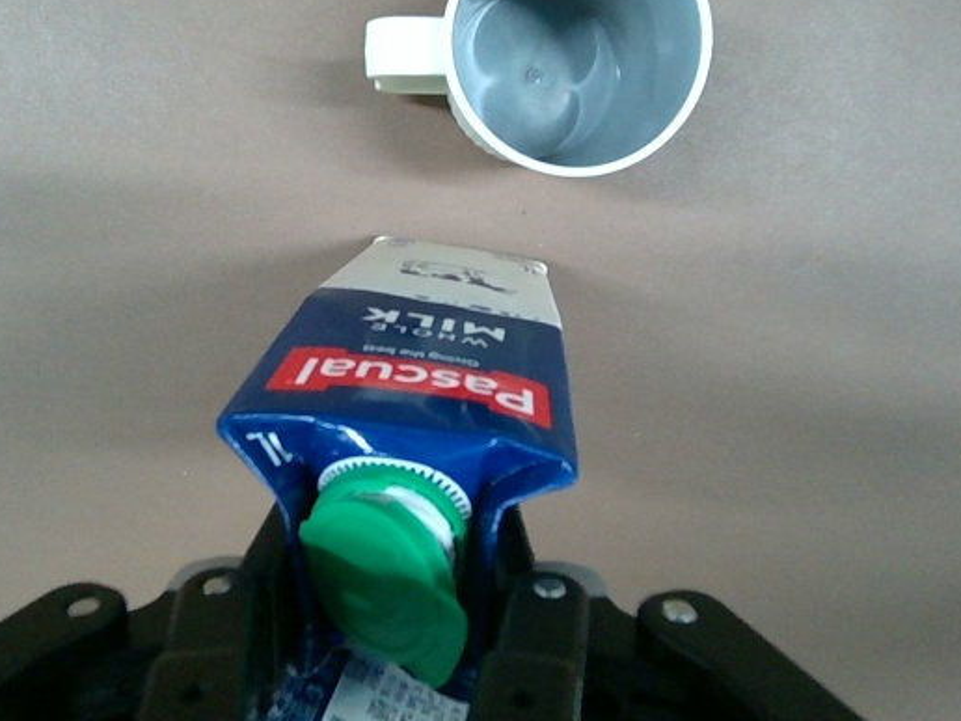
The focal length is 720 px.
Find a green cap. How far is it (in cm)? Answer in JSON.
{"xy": [386, 530], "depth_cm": 11.5}
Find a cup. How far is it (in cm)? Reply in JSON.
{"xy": [568, 51], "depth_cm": 30.8}
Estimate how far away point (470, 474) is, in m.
0.121
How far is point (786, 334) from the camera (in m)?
0.332
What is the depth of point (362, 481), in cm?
12.0
